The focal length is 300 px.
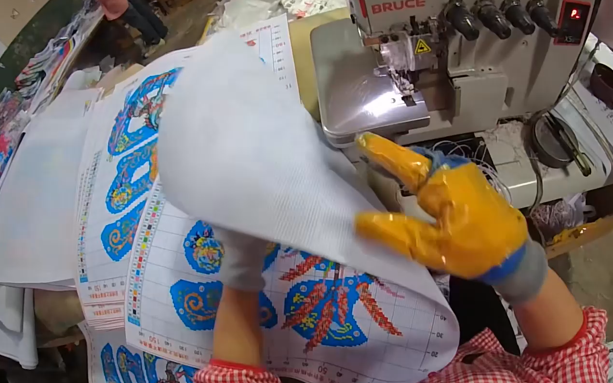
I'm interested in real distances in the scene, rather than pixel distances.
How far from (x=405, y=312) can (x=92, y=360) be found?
0.98 metres

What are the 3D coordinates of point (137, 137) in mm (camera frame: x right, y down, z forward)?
(-354, -120, 549)

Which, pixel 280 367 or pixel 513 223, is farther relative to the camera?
pixel 280 367

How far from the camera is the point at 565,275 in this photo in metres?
0.80

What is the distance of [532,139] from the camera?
12.63 inches

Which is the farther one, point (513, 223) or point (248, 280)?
point (248, 280)

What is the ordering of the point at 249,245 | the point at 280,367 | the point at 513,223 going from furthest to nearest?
1. the point at 280,367
2. the point at 249,245
3. the point at 513,223

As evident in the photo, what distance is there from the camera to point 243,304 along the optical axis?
30.6cm

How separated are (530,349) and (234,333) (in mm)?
328

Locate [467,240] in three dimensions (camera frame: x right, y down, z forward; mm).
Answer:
(97, 28, 160)

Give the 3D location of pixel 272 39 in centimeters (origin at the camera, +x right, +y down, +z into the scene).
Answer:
(-8.0, -33.1, 59.0)

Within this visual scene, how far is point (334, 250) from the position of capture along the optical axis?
0.840 ft

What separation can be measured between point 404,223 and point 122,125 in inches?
26.19

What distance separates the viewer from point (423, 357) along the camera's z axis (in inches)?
12.79

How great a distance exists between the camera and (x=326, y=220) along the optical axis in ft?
0.88

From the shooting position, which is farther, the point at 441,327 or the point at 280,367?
the point at 280,367

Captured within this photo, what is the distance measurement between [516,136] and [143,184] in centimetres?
62.0

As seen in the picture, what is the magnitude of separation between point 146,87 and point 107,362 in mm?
805

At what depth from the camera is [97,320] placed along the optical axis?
45.3cm

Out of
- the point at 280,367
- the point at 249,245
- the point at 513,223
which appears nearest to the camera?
the point at 513,223

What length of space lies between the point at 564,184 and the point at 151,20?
3106 millimetres

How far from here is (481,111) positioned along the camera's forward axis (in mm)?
336

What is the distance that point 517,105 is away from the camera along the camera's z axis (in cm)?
33.1
